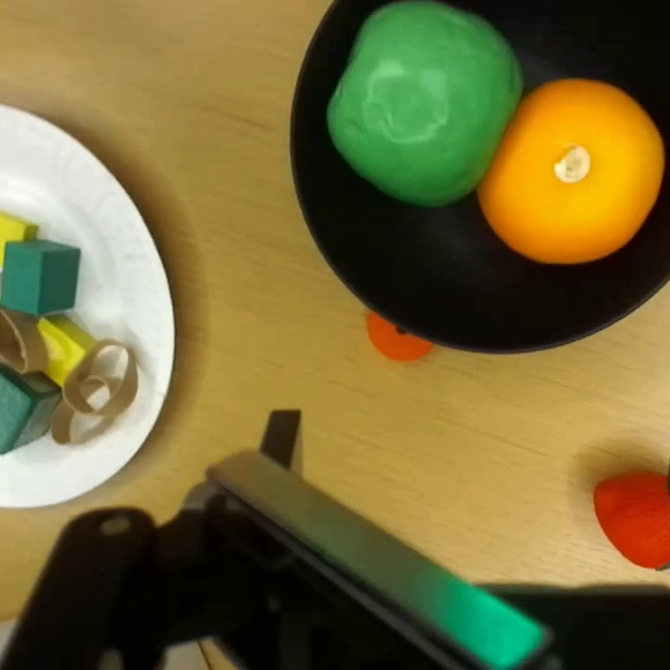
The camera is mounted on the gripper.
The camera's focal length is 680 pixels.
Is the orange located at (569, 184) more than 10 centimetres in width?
No
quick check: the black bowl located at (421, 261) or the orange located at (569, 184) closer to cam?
The orange
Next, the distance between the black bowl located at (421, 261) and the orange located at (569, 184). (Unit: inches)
Roughly 3.5 inches
